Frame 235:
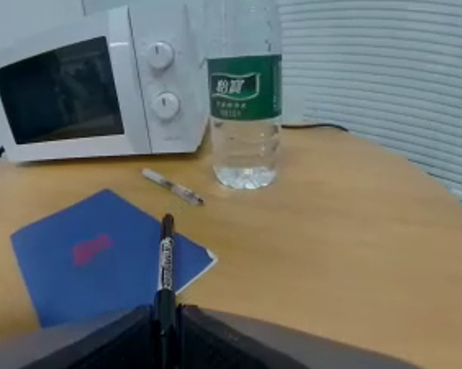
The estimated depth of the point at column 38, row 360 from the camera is 4.4 cm.
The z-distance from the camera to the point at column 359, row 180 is 34.3 cm.
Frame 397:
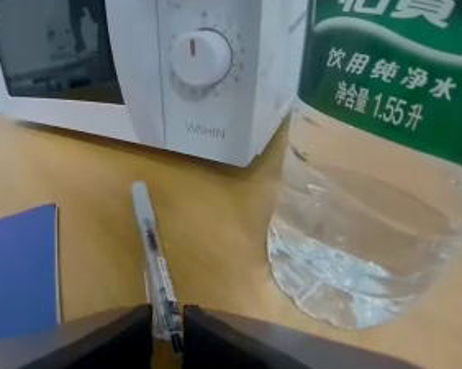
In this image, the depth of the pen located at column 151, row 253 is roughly 13.6 cm.
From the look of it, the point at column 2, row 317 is 8.2 cm from the camera.
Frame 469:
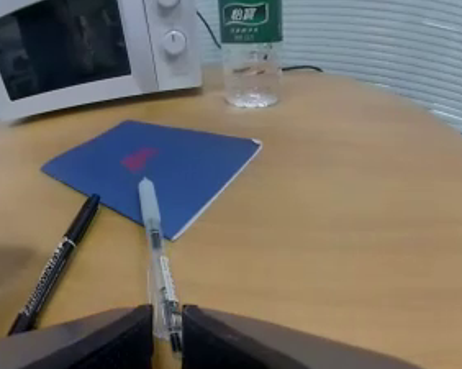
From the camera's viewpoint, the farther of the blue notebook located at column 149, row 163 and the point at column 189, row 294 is the blue notebook located at column 149, row 163.
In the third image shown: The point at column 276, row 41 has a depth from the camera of 31.8 cm.
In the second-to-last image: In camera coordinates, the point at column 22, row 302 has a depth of 9.2 cm.
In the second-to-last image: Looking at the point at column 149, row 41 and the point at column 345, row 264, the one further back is the point at column 149, row 41.
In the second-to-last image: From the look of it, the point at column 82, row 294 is 10.7 cm from the camera.
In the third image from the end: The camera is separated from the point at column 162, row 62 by 31.6 cm.
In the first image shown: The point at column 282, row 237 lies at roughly 24.5 cm from the camera.
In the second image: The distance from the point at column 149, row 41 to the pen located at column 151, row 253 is 15.4 cm.
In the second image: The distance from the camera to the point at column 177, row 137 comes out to 20.5 cm.
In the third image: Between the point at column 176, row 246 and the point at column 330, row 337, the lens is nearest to the point at column 330, row 337.
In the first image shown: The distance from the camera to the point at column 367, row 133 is 65.2 cm.
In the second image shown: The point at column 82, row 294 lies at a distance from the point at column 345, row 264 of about 12.4 cm.
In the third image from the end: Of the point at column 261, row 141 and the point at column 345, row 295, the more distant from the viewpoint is the point at column 261, row 141.
